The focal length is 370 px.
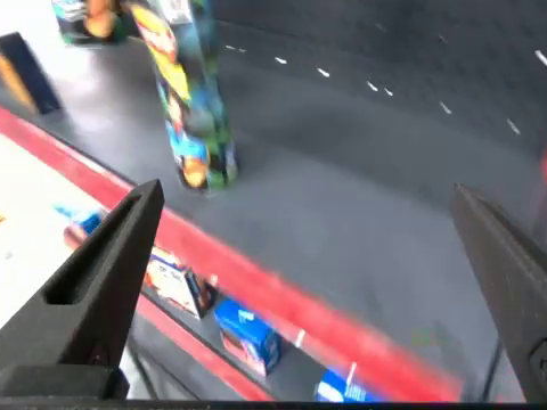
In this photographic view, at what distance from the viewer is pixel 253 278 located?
1.083ft

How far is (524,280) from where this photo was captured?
0.268 ft

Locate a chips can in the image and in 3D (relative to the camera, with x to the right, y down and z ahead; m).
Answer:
[187,103], at (-0.073, -0.086, 0.316)

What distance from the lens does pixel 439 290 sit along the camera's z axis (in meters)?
0.30

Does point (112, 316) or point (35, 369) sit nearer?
point (35, 369)

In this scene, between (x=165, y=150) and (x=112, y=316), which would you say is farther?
(x=165, y=150)

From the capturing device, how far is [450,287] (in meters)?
0.30

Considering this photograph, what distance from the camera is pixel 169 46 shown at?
27.8cm

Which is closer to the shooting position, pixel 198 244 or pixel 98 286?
pixel 98 286

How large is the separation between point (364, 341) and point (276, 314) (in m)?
0.08

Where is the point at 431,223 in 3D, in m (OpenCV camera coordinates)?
(0.148, 0.018, 0.345)

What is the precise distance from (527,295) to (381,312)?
0.22 m

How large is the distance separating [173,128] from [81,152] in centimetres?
17.6

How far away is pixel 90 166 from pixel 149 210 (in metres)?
0.37

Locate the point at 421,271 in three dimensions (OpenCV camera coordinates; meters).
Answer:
(0.125, 0.056, 0.311)

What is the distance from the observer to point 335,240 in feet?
1.12

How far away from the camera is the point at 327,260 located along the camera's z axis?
0.33 meters

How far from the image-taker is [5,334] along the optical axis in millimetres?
69
